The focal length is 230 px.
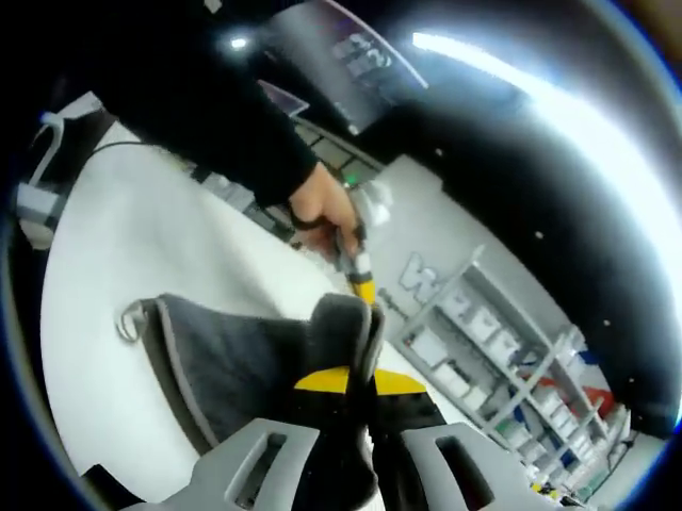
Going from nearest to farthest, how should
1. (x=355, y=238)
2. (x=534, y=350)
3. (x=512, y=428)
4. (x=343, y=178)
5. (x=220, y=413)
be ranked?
(x=220, y=413) < (x=355, y=238) < (x=512, y=428) < (x=534, y=350) < (x=343, y=178)

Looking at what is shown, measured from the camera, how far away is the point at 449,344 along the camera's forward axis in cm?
248.5

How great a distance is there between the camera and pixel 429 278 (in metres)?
2.723

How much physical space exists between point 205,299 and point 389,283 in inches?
104.38

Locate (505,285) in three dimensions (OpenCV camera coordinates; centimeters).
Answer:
(196.0, 27.9, 250.0)

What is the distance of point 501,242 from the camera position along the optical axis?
2.625 meters

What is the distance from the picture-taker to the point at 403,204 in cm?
291.2

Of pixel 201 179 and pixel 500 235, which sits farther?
pixel 500 235

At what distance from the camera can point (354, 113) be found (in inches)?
22.30

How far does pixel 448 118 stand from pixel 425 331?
2.455 meters

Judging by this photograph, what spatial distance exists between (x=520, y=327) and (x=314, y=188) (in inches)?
110.14

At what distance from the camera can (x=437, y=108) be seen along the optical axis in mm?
2073

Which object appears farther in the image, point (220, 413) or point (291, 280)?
point (291, 280)

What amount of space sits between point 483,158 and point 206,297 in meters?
2.881

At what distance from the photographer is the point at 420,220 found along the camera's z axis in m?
2.858

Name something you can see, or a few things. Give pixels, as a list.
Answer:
- gray towel (250,362)

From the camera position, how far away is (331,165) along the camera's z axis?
393.0 cm

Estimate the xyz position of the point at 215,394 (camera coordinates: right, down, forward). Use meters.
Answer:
(-0.106, 0.098, 0.125)
